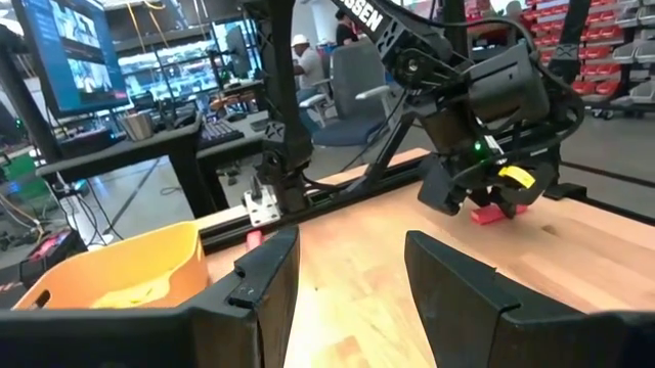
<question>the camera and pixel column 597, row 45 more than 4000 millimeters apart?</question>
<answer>No</answer>
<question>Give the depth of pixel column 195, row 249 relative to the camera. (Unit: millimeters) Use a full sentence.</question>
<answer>Pixel column 195, row 249 appears at a camera distance of 415 millimeters.</answer>
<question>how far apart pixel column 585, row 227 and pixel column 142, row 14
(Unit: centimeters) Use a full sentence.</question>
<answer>Pixel column 585, row 227 and pixel column 142, row 14 are 480.6 centimeters apart.</answer>
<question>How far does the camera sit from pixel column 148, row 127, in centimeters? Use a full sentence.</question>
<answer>Pixel column 148, row 127 is at a depth of 101.4 centimeters.</answer>
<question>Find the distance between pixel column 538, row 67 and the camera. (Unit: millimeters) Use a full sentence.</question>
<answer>From the lens, pixel column 538, row 67 is about 347 millimeters away.</answer>
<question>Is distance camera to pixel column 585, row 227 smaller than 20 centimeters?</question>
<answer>No</answer>
